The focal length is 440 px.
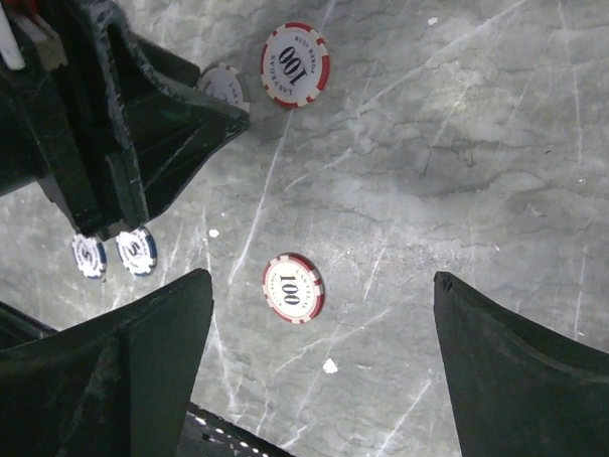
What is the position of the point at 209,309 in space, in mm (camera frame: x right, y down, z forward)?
(-32, 27, 150)

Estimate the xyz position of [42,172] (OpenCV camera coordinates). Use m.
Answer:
(-0.092, -0.020, 0.159)

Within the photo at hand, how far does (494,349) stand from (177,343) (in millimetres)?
80

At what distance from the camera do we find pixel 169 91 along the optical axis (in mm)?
163

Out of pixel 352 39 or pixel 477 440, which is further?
pixel 352 39

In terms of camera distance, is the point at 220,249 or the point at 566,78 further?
the point at 220,249

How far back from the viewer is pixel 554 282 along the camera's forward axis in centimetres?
17.0

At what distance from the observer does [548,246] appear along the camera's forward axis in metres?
0.169

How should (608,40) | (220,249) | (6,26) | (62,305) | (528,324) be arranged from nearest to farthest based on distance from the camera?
1. (528,324)
2. (6,26)
3. (608,40)
4. (220,249)
5. (62,305)

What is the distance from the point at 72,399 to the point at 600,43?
0.185 meters

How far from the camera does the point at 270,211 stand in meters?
0.247

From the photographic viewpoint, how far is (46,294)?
1.366 ft

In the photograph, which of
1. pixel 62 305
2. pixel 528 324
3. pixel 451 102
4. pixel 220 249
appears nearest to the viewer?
pixel 528 324

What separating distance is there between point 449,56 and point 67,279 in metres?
0.356

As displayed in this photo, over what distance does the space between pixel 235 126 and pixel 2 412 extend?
0.599ft

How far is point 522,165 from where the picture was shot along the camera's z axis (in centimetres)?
16.8

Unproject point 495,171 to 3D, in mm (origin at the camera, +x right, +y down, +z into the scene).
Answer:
(79, -24, 174)

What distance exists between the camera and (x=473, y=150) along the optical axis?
17.8 centimetres

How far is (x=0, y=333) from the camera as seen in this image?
463 millimetres

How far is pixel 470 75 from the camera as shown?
0.172m

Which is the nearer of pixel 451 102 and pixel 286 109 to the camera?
pixel 451 102

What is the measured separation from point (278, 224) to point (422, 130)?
0.097m

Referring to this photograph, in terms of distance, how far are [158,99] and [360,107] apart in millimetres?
89
